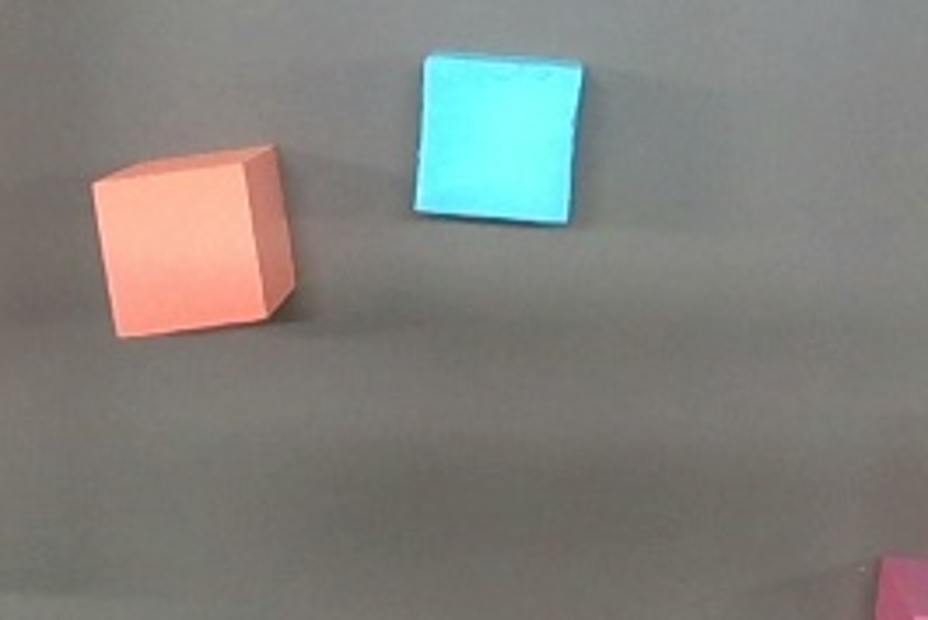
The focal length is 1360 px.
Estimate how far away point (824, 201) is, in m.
0.581
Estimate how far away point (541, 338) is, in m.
0.587
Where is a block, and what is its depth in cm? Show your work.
Pixel: (194, 236)
Edge pixels: (183, 160), (207, 326)
Span in pixels = sqrt((207 - 183)^2 + (326 - 160)^2) = 168 px
Actual span ≈ 6.5 cm
Distance = focal length * actual span / span in pixels = 1360 * 6.5 / 168 = 52.6 cm
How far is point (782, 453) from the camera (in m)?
0.593
